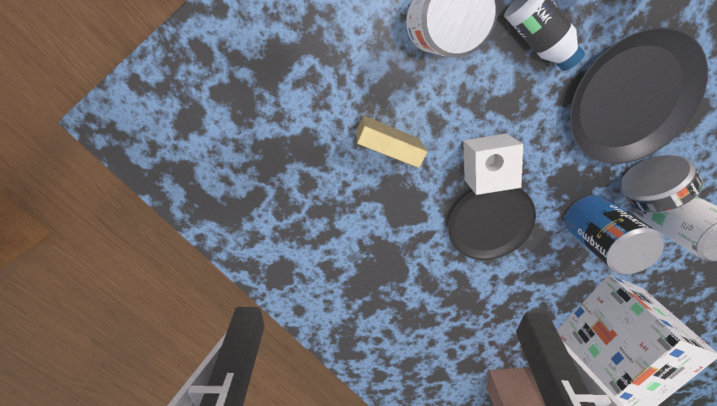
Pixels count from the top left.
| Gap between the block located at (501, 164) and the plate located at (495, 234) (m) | 0.009 m |
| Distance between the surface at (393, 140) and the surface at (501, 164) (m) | 0.154 m |
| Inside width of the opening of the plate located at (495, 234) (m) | 0.137 m |
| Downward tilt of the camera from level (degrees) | 64 degrees |
